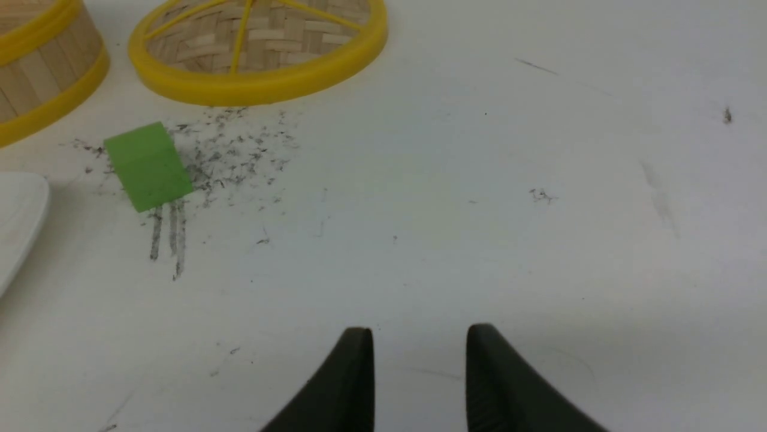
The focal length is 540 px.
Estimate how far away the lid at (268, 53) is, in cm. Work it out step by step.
Real span ~ 20.3 cm
Edges: (127, 53), (379, 53)
Apparent span = 379 - 127 = 252 px
Depth = focal length * real span / apparent span = 540 * 20.3 / 252 = 43.5 cm
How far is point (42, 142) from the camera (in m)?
0.388
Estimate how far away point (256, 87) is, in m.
0.396
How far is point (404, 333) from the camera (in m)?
0.251
